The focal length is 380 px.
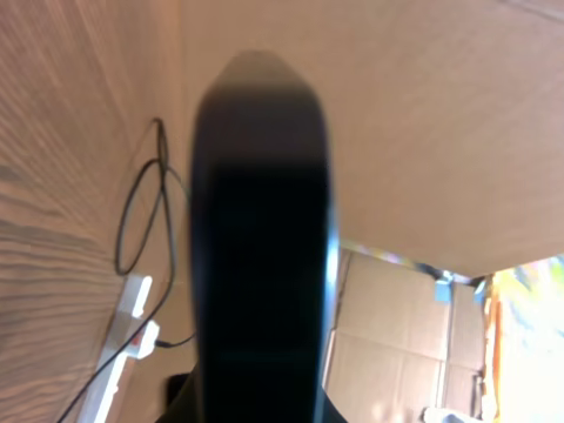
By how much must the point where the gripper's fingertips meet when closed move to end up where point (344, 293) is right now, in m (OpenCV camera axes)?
(0.169, 0.179, 0.914)

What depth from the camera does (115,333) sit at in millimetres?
487

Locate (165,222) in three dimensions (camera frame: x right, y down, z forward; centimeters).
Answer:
(-20.6, 1.9, 66.1)

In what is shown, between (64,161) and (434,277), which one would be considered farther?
(434,277)

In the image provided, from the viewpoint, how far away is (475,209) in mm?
698

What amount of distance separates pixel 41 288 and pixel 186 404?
24.8 cm

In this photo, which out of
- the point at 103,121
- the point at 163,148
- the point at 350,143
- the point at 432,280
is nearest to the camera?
the point at 103,121

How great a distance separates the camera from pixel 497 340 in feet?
3.477

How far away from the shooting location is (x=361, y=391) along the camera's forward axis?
0.953 m

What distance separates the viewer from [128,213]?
41.6cm

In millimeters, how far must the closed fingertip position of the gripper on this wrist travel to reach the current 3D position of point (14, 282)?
193

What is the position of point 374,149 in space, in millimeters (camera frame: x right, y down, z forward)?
(139, -94, 591)

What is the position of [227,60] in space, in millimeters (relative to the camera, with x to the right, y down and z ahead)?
(-67, -184, 462)

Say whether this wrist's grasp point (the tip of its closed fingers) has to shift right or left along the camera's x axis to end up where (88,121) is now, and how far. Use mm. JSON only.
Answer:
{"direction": "left", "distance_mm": 126}

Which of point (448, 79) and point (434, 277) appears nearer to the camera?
point (448, 79)

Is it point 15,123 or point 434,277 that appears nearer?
point 15,123

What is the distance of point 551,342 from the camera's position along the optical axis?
1.101 meters

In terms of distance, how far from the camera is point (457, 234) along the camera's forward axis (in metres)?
0.812

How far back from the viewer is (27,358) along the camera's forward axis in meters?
0.264

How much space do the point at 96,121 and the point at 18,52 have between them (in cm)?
10.8

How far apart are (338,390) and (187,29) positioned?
86.2cm

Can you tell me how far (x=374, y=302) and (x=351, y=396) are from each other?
238 millimetres

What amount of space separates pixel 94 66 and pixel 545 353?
129.2 centimetres

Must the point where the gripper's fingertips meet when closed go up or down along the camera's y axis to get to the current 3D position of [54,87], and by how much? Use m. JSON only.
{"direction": "up", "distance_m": 0.102}

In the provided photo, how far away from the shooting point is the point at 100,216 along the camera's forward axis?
0.332 metres

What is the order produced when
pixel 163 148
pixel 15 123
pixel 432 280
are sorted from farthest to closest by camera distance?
pixel 432 280 > pixel 163 148 > pixel 15 123

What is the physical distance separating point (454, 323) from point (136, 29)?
3.443 ft
